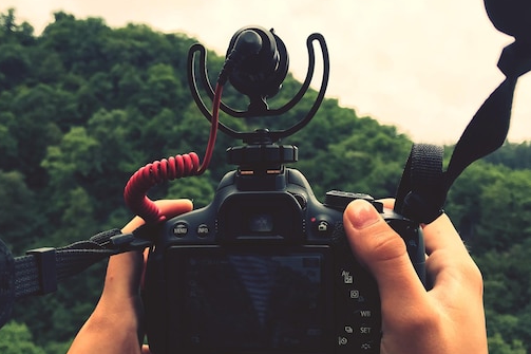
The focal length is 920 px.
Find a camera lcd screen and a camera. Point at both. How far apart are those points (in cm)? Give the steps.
Camera lcd screen: at (253, 299), depth ~ 42.8 cm
Camera: at (266, 253), depth ~ 42.7 cm
Difference in the image plane ~ 2.2 cm
Depth difference = 42.8 - 42.7 = 0.1 cm
Straight-line distance = sqrt(difference in the image plane**2 + depth difference**2) = sqrt(2.2**2 + 0.1**2) = 2.2 cm
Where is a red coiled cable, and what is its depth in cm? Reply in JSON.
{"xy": [168, 171], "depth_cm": 42.9}
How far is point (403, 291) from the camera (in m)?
0.382
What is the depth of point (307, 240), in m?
0.426
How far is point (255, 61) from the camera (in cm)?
41.9
